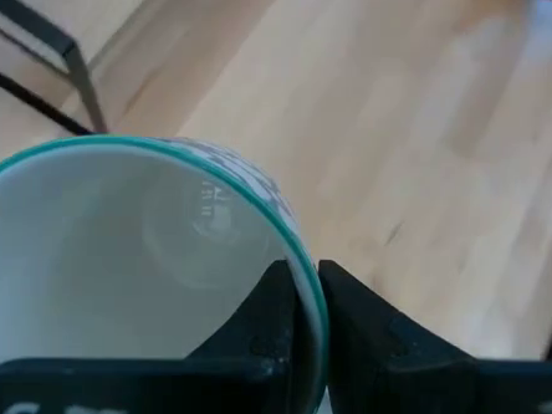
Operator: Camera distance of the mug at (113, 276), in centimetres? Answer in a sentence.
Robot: Seen from the camera, the mug at (113, 276) lies at a depth of 13.4cm.
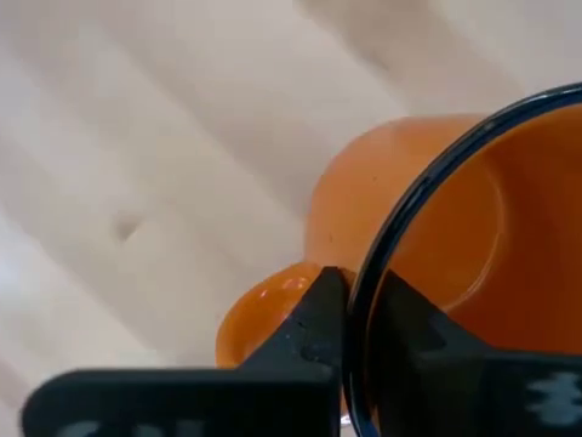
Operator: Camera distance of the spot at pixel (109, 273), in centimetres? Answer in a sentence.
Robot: Seen from the camera, the spot at pixel (109, 273) lies at a depth of 27.7cm.
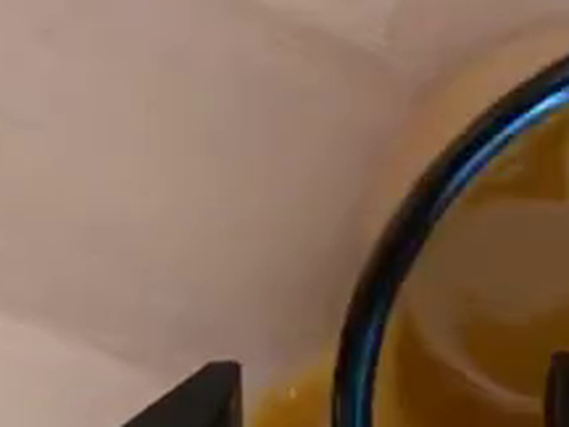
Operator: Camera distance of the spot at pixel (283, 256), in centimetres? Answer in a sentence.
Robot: Seen from the camera, the spot at pixel (283, 256) lies at a depth of 20.4cm.
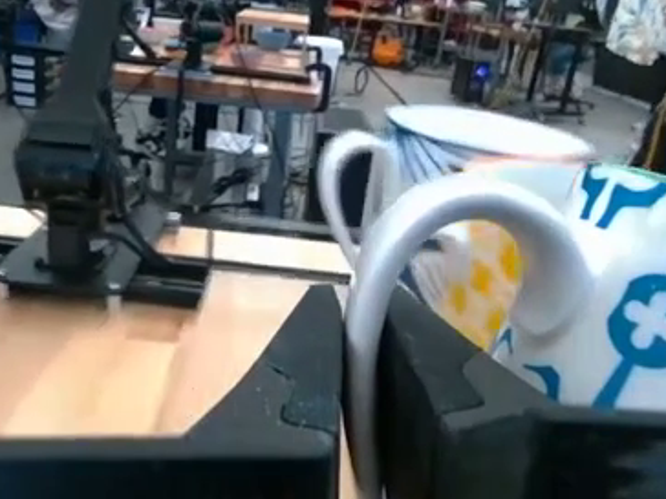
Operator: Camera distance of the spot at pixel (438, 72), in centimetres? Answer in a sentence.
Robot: Seen from the camera, the spot at pixel (438, 72) lies at a depth of 555.0cm.
